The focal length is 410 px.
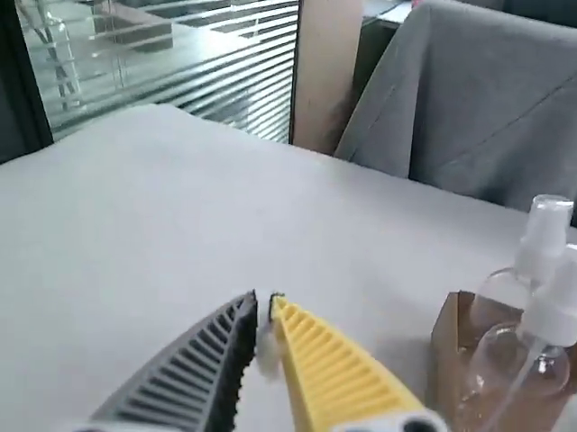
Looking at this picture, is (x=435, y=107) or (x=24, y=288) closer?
(x=24, y=288)

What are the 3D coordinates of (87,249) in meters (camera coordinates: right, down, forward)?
(-0.212, 0.034, 0.428)

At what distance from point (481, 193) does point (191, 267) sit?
0.398 m

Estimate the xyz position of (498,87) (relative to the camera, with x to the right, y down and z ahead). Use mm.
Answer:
(237, -148, 466)

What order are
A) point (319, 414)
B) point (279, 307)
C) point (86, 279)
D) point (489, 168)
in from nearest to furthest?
1. point (319, 414)
2. point (279, 307)
3. point (86, 279)
4. point (489, 168)

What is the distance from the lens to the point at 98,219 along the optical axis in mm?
465

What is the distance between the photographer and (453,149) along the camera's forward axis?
0.541 metres

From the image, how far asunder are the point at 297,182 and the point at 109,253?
0.240 m

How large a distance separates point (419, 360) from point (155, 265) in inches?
10.36

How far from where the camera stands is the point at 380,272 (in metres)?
0.399

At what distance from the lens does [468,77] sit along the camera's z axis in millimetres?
476

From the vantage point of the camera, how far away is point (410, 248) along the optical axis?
429 mm

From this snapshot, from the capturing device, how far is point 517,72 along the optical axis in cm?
44.7

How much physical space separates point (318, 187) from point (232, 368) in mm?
431

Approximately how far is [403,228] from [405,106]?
17.1cm

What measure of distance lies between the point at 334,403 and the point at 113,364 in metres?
0.290

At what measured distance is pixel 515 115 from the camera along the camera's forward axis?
476 mm

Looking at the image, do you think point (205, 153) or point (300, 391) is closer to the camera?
point (300, 391)

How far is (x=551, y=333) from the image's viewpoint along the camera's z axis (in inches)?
7.93

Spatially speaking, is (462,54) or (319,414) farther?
(462,54)

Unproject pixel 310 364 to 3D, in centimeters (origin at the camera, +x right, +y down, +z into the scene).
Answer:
(0.5, 3.6, 9.9)

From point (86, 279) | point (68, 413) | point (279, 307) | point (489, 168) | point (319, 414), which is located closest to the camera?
point (319, 414)

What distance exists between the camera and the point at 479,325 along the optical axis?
273mm
